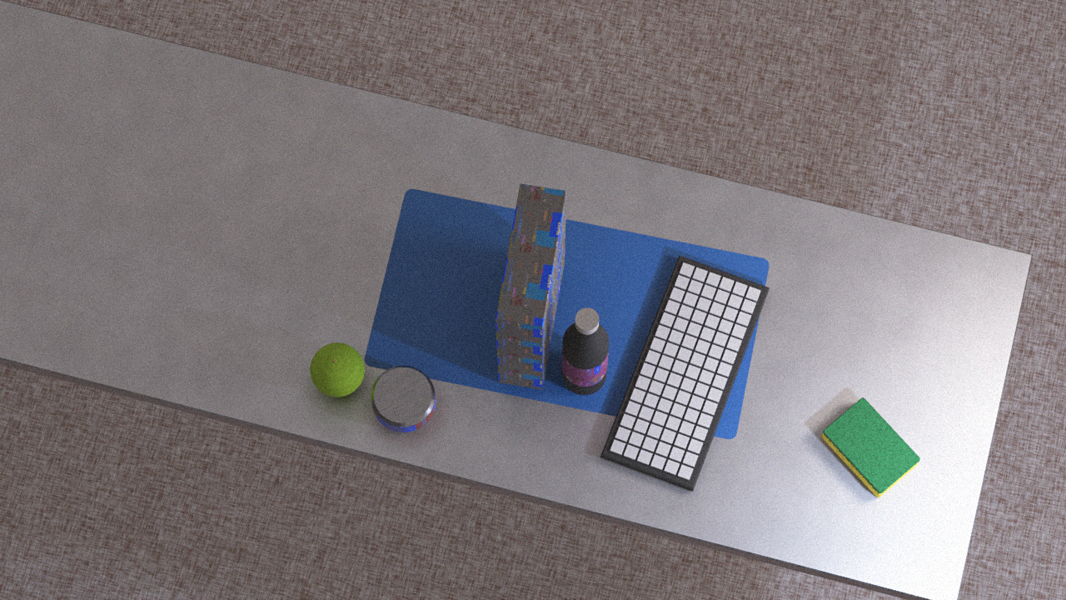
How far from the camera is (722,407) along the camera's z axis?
3.424m

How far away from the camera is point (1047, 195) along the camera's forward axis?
4488mm

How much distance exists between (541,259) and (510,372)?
0.766 feet

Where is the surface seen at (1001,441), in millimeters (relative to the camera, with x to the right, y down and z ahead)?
(789, 238, 4344)

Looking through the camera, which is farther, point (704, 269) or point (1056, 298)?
point (1056, 298)

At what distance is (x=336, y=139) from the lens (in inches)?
140.39

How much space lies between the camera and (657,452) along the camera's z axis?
3.401 m

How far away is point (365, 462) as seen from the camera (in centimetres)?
433.5

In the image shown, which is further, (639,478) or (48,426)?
(48,426)

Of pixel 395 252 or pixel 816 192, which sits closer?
pixel 395 252

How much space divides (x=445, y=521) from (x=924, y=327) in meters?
1.115

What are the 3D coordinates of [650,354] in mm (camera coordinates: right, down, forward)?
(156, 73, 3445)

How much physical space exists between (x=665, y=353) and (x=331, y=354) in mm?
445

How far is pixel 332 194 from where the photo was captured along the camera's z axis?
3.539 m

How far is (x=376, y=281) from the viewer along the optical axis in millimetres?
3498

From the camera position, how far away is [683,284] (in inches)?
136.90

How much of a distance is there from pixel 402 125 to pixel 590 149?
26.3 centimetres
